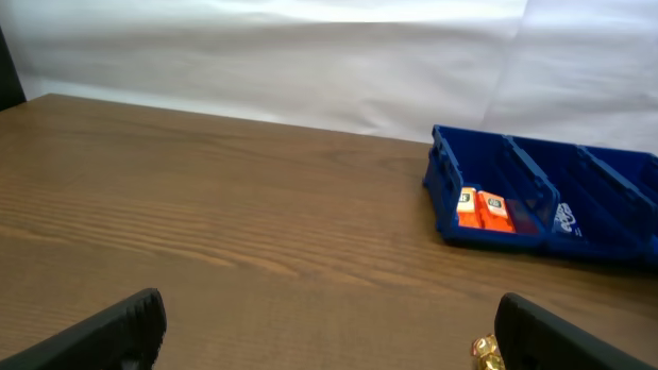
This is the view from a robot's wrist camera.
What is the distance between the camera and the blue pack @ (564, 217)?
40.6 cm
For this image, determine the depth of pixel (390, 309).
30.5 cm
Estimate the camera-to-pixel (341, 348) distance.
26.8 cm
